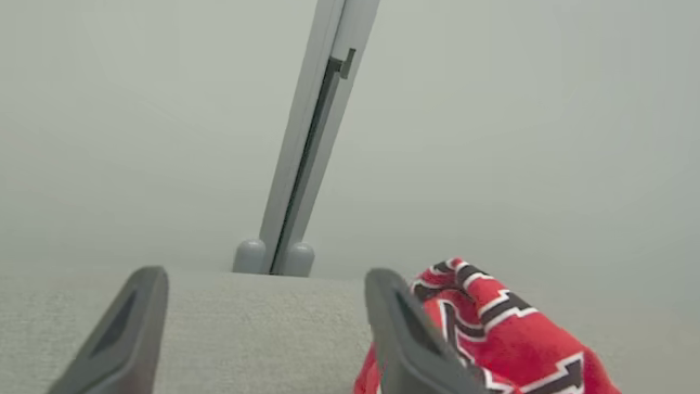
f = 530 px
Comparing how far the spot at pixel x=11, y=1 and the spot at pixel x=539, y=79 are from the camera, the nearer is the spot at pixel x=11, y=1.
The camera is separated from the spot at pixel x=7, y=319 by 279 millimeters.
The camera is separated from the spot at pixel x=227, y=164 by 646 millimeters.
